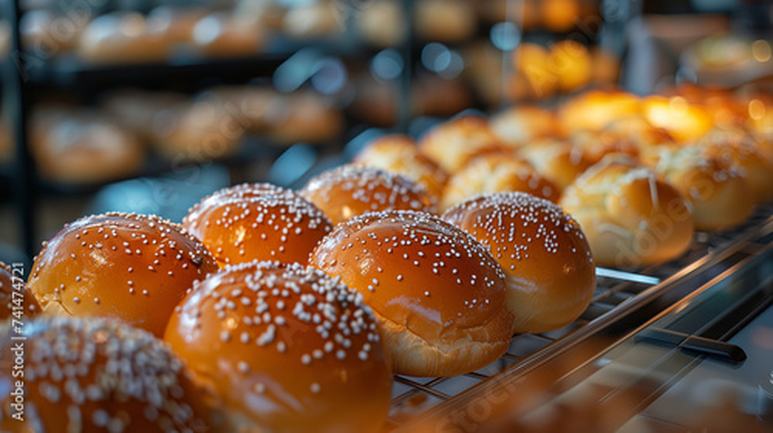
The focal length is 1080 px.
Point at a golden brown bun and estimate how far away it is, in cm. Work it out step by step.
Pixel: (422, 289)
Opposite edges: (343, 223), (501, 354)
Size in pixels = √((501 − 343)² + (354 − 223)²) = 205 px
Physical size ≈ 10.7 cm
Distance from the camera = focal length × physical size / size in pixels = 1080 × 10.7 / 205 = 56.4 cm
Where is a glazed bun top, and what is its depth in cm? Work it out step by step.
Pixel: (119, 269)
Opposite edges: (30, 276), (215, 263)
Size in pixels = √((215 − 30)² + (276 − 263)²) = 185 px
Physical size ≈ 9.4 cm
Distance from the camera = focal length × physical size / size in pixels = 1080 × 9.4 / 185 = 54.9 cm
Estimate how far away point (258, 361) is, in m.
0.47
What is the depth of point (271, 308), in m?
0.48
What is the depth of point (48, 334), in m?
0.44
